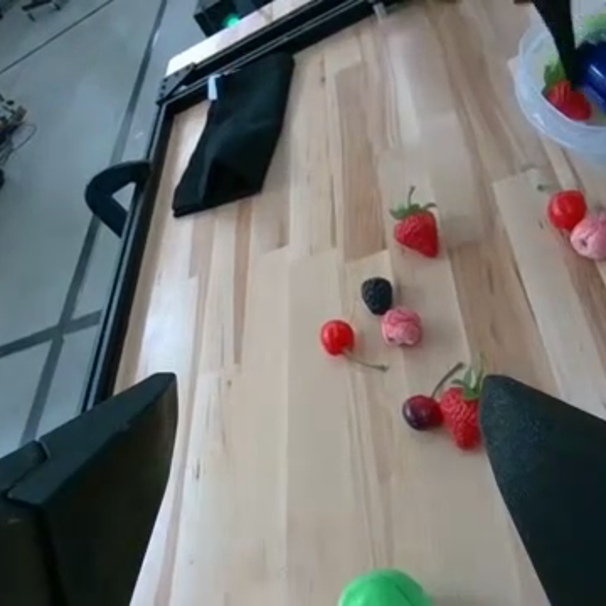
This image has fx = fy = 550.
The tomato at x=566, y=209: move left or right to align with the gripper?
Left.

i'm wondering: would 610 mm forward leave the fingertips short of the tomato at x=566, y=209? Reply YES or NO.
NO.

